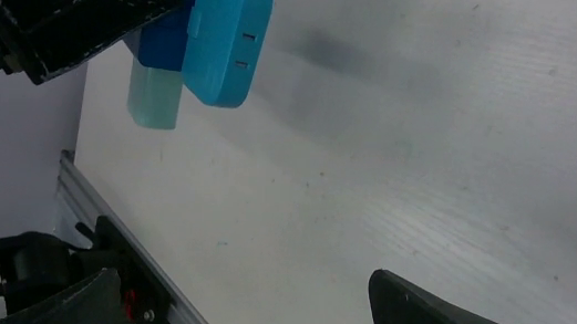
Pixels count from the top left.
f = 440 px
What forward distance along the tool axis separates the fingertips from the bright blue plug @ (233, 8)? approximately 4.6 in
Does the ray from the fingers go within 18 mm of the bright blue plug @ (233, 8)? nope
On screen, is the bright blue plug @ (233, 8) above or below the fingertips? above
